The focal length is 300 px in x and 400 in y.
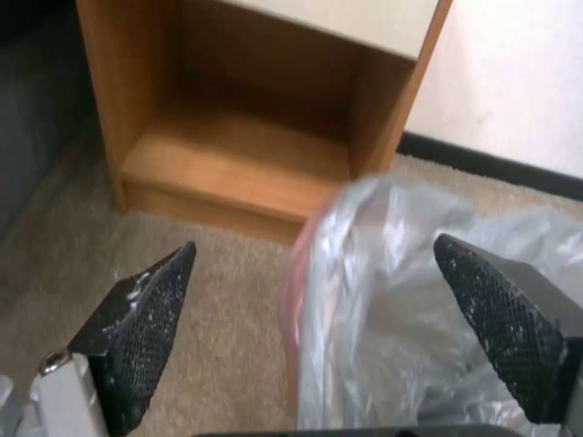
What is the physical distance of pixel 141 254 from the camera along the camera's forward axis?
1.420 ft

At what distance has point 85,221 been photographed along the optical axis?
44.0 centimetres

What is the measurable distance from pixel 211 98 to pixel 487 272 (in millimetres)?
570

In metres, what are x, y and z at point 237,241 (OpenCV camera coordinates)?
(-0.088, 0.025, 0.482)

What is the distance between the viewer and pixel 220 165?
0.484 metres

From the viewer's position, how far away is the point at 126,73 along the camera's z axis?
40.5cm

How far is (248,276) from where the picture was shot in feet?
1.489

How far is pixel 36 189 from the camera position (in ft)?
1.478

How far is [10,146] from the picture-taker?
15.40 inches

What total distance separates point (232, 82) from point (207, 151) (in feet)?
0.646

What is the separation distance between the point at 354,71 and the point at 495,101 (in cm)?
33.0

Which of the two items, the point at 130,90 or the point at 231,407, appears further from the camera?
the point at 130,90

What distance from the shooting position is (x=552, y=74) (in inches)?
24.00

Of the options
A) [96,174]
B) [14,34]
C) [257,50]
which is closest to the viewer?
[14,34]

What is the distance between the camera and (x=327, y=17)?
309 millimetres

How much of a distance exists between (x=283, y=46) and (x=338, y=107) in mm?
155

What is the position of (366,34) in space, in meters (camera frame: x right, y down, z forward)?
(0.080, -0.150, 0.315)

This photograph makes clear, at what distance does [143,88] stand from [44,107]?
0.144m

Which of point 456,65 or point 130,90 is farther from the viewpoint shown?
point 456,65

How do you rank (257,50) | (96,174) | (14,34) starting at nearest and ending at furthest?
1. (14,34)
2. (96,174)
3. (257,50)

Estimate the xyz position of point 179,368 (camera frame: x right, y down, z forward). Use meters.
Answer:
(-0.141, 0.138, 0.366)

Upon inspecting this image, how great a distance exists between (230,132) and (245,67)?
0.501 ft

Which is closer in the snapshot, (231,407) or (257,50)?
(231,407)
